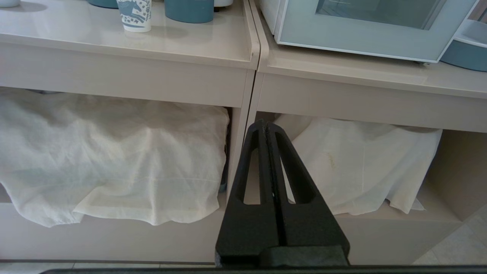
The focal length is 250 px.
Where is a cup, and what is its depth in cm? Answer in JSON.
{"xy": [134, 15], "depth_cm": 46.2}
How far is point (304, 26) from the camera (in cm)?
49.5
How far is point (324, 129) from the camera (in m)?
0.70
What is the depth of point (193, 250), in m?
0.92
